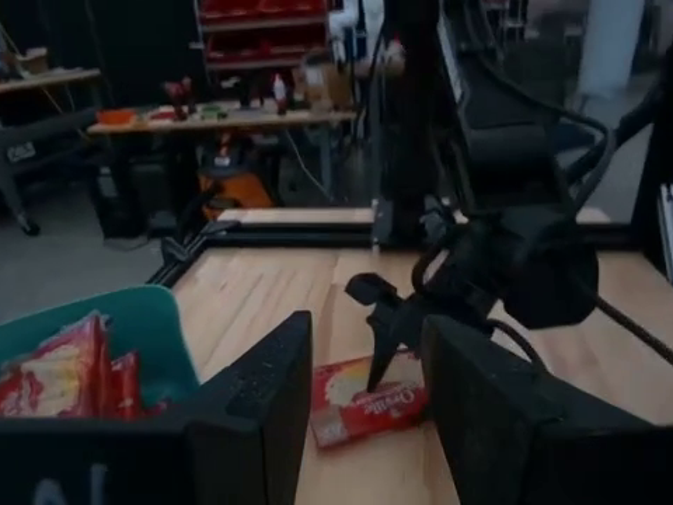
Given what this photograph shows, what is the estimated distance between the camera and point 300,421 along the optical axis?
0.088 m

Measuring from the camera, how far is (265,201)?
9.771 ft

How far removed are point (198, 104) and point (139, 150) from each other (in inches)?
21.19

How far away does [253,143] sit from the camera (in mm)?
3051

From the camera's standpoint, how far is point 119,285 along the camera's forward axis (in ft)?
8.484

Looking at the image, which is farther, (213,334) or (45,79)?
(45,79)

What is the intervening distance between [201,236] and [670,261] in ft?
2.458

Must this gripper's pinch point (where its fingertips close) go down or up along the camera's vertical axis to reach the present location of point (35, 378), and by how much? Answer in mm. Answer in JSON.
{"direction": "down", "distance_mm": 79}

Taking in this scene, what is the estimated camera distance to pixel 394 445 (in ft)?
1.366

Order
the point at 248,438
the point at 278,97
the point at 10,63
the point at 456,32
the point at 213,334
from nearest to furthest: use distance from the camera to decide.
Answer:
1. the point at 248,438
2. the point at 456,32
3. the point at 213,334
4. the point at 278,97
5. the point at 10,63

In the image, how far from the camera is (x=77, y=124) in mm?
3473

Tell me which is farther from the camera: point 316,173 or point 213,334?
point 316,173

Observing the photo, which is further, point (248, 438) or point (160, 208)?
point (160, 208)

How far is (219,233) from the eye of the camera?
0.852 m

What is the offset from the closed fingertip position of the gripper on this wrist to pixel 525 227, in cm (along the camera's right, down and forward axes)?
(12.3, -3.7, 20.9)

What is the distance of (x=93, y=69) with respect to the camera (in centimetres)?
360.1

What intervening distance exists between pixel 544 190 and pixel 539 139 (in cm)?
4.0

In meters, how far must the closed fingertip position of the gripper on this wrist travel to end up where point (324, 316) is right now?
0.507

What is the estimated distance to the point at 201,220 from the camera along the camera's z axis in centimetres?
310.0

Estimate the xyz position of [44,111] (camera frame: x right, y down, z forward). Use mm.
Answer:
(-2306, -1110, 3536)

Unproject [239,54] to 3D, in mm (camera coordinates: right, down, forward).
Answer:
(-752, -1526, 3490)

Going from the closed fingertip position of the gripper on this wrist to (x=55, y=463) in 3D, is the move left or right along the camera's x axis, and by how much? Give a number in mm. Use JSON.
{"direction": "left", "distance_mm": 31}

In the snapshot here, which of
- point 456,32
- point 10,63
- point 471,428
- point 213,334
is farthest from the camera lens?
point 10,63

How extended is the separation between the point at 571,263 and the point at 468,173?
103 millimetres

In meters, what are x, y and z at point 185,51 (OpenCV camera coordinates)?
(-1.187, -1.581, 3.554)

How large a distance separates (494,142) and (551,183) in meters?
0.056

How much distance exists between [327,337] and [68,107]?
3880 millimetres
